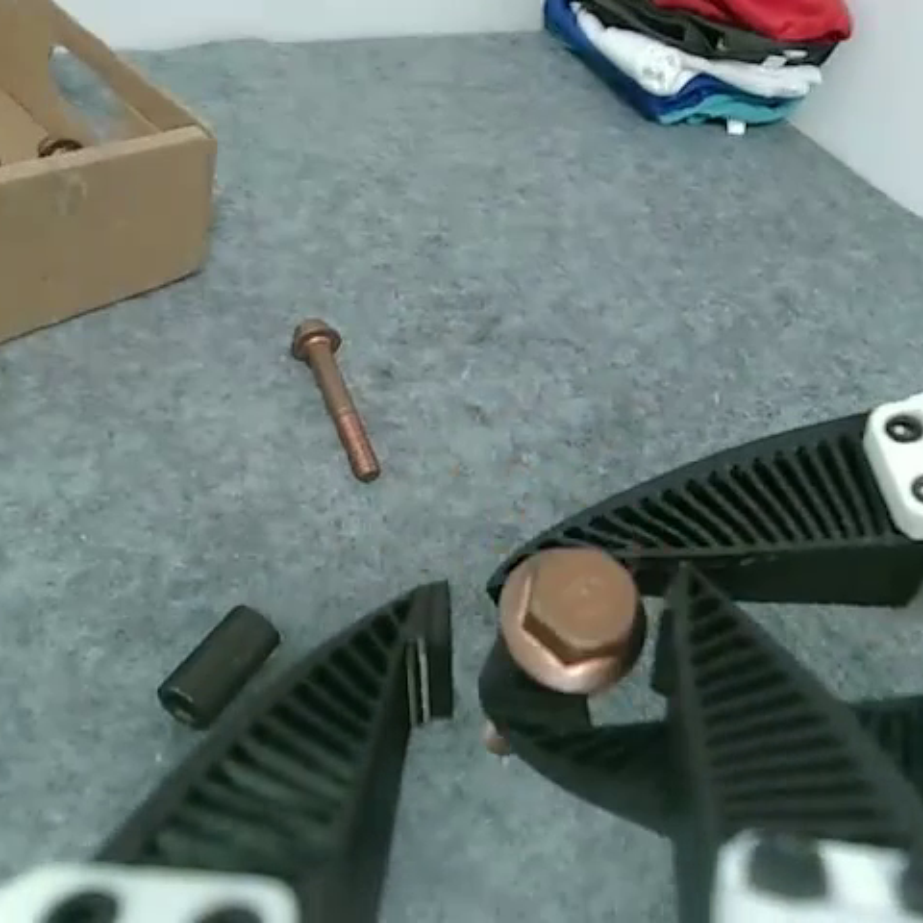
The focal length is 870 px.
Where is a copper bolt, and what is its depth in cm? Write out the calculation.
Pixel: (568, 616)
Opposite edges: (498, 621), (645, 621)
Size in pixels = 645 - 498 = 147 px
Physical size: about 2.1 cm
Depth = focal length * physical size / size in pixels = 870 * 2.1 / 147 = 12.4 cm
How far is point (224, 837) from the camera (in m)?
0.083
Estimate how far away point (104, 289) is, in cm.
33.2
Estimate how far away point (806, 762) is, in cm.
8.3
